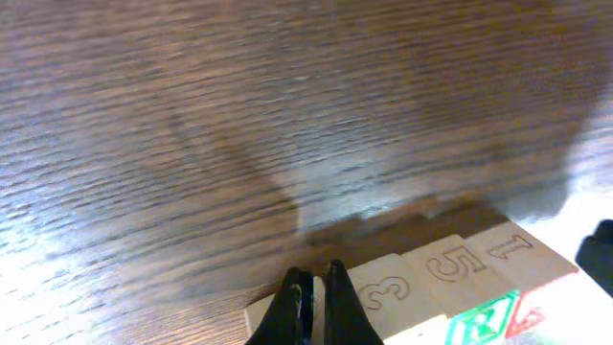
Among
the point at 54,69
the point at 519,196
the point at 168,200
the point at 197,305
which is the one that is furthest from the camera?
the point at 519,196

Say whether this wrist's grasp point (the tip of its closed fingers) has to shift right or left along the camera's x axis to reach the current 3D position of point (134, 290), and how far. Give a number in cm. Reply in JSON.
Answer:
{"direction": "left", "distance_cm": 5.2}

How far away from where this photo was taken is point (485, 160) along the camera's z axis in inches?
4.56

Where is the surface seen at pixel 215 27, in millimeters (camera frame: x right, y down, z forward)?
(-20, -32, 68)

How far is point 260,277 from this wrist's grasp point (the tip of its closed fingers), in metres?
0.020

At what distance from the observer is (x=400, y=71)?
87 millimetres

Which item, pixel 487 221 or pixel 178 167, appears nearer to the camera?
pixel 178 167

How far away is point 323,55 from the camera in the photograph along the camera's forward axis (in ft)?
0.257

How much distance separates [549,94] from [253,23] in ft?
0.351

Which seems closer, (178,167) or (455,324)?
(178,167)

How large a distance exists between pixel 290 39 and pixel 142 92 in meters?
0.036

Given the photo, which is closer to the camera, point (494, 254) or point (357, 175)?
point (357, 175)

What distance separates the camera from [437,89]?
94mm

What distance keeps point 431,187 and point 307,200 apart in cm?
4.8

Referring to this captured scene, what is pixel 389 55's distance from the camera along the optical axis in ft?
0.276

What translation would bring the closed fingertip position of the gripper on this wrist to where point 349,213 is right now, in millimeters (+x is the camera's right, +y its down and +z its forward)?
(15, -20, 11)

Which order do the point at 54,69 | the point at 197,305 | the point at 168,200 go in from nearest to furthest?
the point at 54,69 < the point at 168,200 < the point at 197,305

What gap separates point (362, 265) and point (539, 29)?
9.8 cm

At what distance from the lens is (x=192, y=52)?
6.9 centimetres

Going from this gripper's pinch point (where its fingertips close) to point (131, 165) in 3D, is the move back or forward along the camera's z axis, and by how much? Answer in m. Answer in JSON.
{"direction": "back", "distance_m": 0.019}

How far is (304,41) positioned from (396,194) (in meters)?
0.061

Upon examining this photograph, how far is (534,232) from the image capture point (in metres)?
0.153

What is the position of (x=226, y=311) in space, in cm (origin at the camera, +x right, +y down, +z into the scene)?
(-2.9, 5.0, 11.0)

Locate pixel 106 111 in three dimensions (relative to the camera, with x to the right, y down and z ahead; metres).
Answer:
(-0.045, -0.014, 0.069)

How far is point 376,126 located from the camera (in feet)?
0.306

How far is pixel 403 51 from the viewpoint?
0.278 ft

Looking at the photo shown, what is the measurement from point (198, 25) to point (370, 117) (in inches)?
2.01
